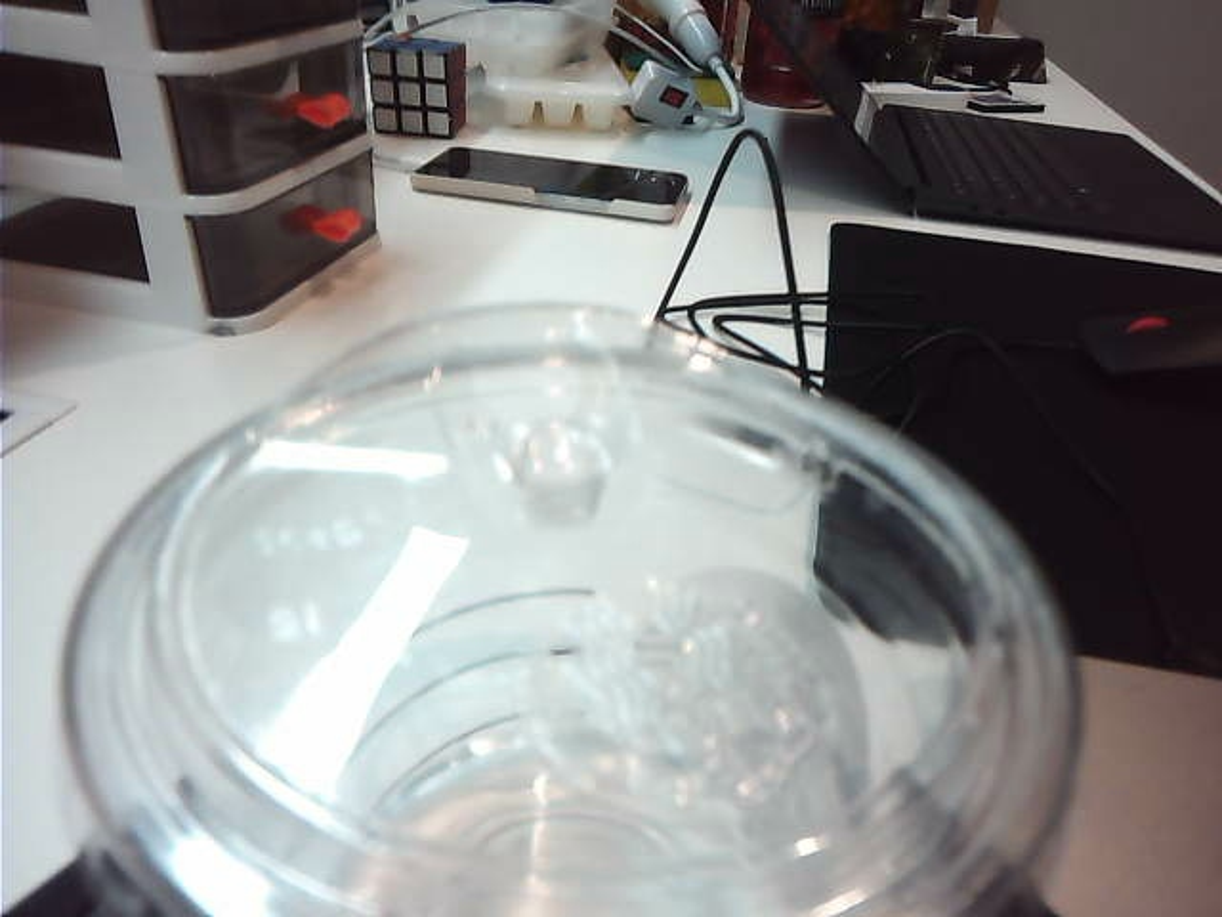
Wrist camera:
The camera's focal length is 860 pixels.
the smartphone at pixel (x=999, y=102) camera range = 88.7 centimetres.
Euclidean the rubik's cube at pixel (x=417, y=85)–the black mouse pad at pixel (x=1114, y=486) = 52.7 centimetres.
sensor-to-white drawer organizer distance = 32.5 centimetres.
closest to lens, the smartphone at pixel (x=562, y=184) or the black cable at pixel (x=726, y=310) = The black cable.
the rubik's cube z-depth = 61.7 centimetres.
